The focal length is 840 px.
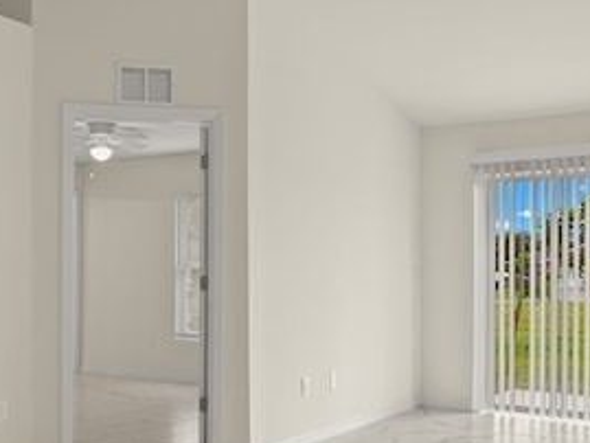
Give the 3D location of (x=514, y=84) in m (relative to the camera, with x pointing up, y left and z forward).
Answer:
(1.01, -1.61, 6.58)

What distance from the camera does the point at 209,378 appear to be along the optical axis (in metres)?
5.05

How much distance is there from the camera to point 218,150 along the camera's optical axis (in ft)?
16.8

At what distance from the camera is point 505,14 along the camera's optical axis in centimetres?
554

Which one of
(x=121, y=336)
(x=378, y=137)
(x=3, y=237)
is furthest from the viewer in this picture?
(x=121, y=336)

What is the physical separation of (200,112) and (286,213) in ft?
3.12

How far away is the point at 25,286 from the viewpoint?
4696mm

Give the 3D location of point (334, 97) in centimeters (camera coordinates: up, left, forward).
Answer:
(89, -27, 624)

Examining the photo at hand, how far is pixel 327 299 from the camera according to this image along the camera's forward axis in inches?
241

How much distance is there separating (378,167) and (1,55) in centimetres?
331

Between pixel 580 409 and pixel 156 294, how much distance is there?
4579 mm

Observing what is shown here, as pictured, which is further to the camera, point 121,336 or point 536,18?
point 121,336

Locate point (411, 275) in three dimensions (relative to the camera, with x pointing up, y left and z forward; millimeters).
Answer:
(-481, -1002, 7515)

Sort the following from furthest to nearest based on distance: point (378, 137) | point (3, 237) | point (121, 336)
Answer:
point (121, 336) > point (378, 137) > point (3, 237)

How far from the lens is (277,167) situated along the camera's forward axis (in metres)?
5.56

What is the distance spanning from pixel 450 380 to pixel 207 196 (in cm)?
338

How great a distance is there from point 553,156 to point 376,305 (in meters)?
1.86

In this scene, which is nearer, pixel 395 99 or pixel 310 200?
pixel 310 200

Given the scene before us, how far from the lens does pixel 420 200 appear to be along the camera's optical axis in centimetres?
768

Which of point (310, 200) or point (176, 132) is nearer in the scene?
point (310, 200)

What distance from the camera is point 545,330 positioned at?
7112 mm

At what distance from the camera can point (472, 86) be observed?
6701 mm

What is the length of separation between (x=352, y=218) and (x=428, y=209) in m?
1.37
